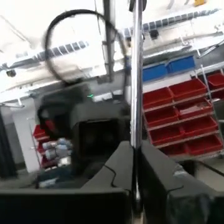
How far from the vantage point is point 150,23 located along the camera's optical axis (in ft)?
12.300

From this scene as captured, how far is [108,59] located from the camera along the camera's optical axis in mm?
3584

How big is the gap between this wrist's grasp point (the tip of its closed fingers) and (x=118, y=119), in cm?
7.7

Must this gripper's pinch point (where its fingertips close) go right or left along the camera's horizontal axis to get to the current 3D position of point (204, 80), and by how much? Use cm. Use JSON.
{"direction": "right", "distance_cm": 162.2}

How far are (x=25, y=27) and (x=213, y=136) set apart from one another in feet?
11.747

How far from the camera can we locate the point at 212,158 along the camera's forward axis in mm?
3518

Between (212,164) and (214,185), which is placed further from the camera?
(212,164)

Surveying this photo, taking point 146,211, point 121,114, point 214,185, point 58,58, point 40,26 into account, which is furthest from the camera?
point 58,58

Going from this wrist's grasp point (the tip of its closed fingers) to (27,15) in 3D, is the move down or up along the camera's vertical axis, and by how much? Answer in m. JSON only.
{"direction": "up", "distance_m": 1.467}

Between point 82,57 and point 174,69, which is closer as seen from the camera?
point 174,69

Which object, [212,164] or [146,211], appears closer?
[146,211]

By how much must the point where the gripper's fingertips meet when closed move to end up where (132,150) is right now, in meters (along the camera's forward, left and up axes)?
(-0.019, 0.003, 0.002)

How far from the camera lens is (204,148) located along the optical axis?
10.919 feet

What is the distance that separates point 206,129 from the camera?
3.299 meters

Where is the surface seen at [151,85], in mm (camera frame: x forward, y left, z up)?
(3550, -701, 468)

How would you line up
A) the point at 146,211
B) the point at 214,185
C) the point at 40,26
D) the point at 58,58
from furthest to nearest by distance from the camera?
the point at 58,58
the point at 40,26
the point at 214,185
the point at 146,211

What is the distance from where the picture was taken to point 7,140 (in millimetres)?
559

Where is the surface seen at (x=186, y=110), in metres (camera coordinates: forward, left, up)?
(3.362, -1.256, 0.026)

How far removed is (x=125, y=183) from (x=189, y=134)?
11.525 ft

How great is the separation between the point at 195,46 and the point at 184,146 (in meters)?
2.263

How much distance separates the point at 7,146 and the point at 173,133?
313.1 cm

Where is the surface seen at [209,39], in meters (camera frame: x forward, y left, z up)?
(4.244, -2.086, 1.552)

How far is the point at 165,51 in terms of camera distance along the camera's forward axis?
4.410 metres

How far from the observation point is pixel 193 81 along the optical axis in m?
3.459

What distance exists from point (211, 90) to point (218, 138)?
2.977 ft

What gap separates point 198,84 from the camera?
344.6 cm

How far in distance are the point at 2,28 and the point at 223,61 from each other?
420.6 cm
